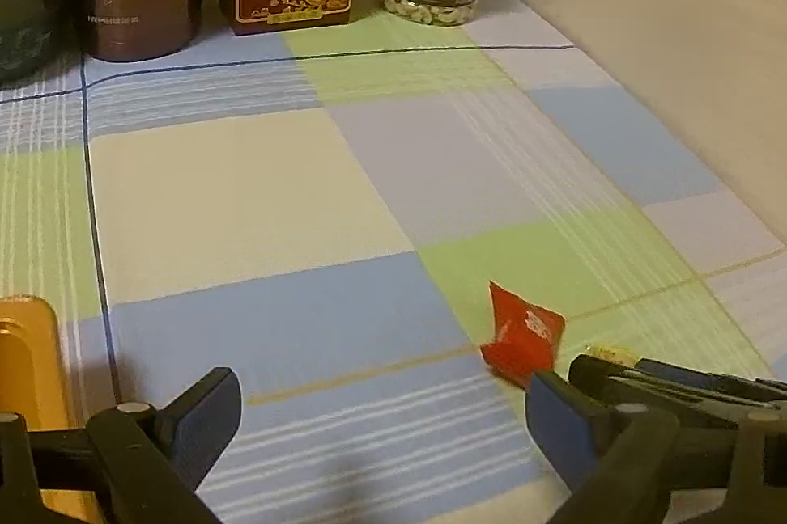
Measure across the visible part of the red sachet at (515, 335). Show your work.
Actual size ≈ 3.7 cm
Opposite edges: (497, 374), (531, 305)
Size in the image = √((531 − 497)² + (374 − 305)²) = 77 px
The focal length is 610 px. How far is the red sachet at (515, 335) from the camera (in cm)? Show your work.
Depth = focal length × actual size ÷ size in the image = 610 × 3.7 ÷ 77 = 29.3 cm
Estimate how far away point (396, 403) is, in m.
0.274
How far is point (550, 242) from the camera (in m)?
0.367
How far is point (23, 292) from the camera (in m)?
0.282
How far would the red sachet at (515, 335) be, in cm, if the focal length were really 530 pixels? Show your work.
Depth = focal length × actual size ÷ size in the image = 530 × 3.7 ÷ 77 = 25.5 cm
